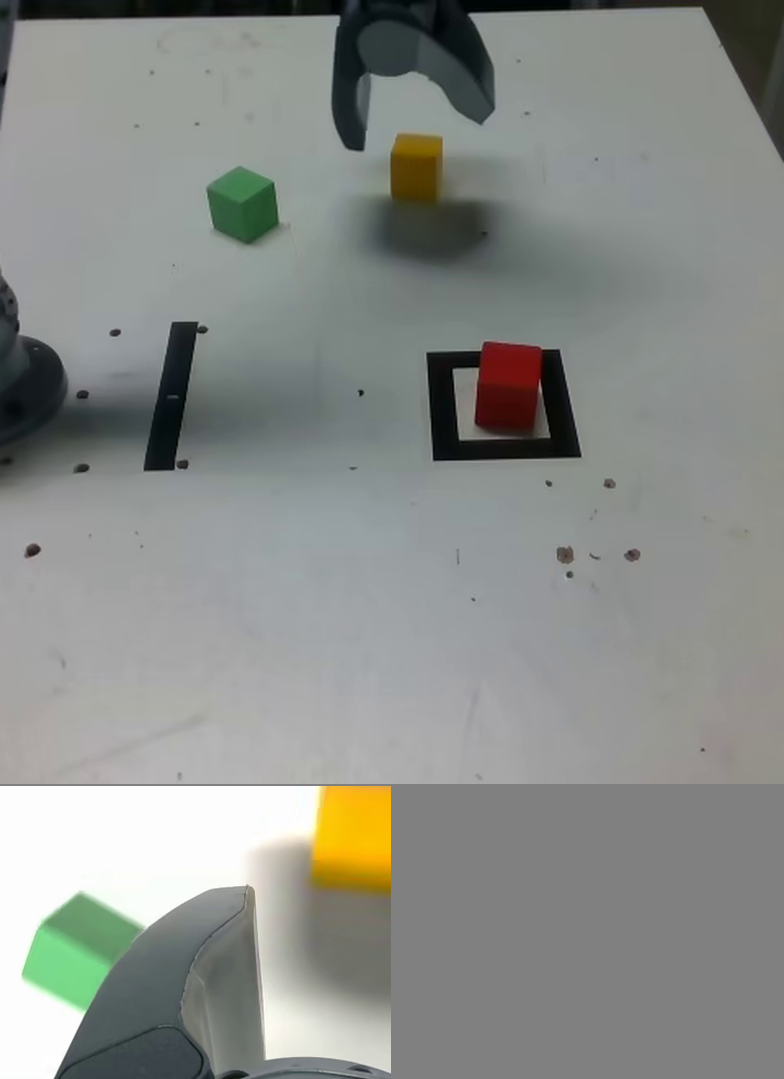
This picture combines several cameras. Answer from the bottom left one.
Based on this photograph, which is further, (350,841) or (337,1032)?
(337,1032)

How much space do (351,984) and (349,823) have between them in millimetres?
108

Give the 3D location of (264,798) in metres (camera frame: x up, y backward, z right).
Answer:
(0.061, -0.190, 0.032)

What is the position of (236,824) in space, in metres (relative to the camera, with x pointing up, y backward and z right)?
(0.051, -0.200, 0.020)

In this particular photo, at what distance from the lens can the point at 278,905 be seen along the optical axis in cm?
21.5

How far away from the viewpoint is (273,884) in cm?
21.0

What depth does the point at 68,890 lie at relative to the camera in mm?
244

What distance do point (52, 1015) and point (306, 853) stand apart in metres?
0.20

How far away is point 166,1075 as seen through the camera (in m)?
0.07

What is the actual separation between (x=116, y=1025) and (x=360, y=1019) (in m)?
0.20

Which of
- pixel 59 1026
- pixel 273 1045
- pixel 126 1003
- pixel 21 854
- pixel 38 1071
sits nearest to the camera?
pixel 126 1003

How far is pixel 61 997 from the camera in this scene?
22.9 centimetres

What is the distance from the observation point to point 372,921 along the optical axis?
0.673ft

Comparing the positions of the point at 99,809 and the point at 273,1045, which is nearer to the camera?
the point at 99,809

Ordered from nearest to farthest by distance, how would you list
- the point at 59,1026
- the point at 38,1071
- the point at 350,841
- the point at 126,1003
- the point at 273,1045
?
the point at 126,1003 → the point at 350,841 → the point at 273,1045 → the point at 59,1026 → the point at 38,1071

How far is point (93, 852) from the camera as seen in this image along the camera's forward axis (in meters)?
0.23

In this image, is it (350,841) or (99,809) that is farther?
(99,809)

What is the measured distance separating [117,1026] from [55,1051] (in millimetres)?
263

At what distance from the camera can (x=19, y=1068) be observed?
1.110ft

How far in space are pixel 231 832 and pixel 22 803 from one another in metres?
0.11

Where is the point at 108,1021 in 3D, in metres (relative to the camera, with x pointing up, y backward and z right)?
(-0.016, -0.080, -0.016)

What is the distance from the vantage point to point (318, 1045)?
25.5 centimetres

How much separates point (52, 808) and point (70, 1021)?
14.5 cm
